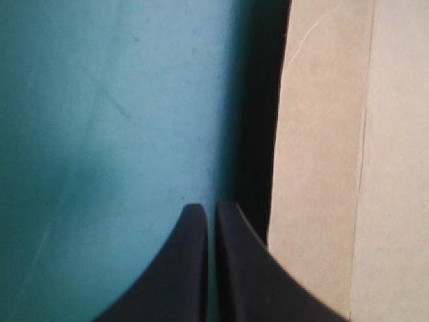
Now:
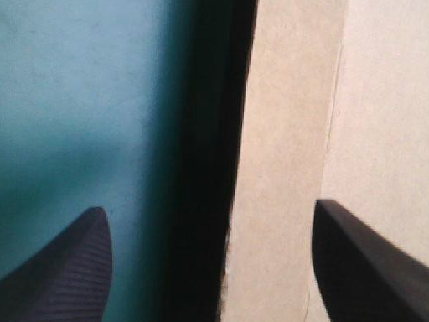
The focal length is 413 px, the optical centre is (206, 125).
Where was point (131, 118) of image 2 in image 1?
[200, 168]
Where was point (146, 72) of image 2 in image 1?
[210, 136]
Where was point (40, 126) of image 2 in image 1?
[143, 175]
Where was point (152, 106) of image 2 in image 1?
[214, 160]
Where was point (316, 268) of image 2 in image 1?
on the gripper
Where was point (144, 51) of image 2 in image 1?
[208, 122]
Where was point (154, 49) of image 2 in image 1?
[215, 120]
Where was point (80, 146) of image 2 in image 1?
[167, 188]
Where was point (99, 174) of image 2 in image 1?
[179, 207]
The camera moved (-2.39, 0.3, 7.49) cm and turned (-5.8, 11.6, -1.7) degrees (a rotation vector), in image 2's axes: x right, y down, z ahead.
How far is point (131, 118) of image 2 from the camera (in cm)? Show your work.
In image 1: (200, 168)
Lens distortion: small
With the camera's turn undone = (200, 168) rotated by (5.8, -11.6, 1.7) degrees = (114, 125)
Disparity in x = 114 − 131 = -17 px
Pixels from centre = 114 − 206 = -92 px
Depth = (focal length × move right − pixels from centre × move ahead) / disparity = (413 × (-2.39) − (-92) × 7.49) / (-17) = (-987.07 − (-689.08)) / (-17) = -297.99 / (-17) = 17.5 cm
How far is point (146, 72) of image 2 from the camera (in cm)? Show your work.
In image 1: (210, 136)
Lens distortion: small
With the camera's turn undone = (210, 136) rotated by (5.8, -11.6, 1.7) degrees = (126, 93)
Disparity in y = 93 − 72 = 21 px
Pixels from centre = 93 − 125 = -32 px
Depth = (focal length × move down − pixels from centre × move ahead) / disparity = (413 × 0.3 − (-32) × 7.49) / 21 = (123.9 − (-239.68)) / 21 = 363.58 / 21 = 17.3 cm
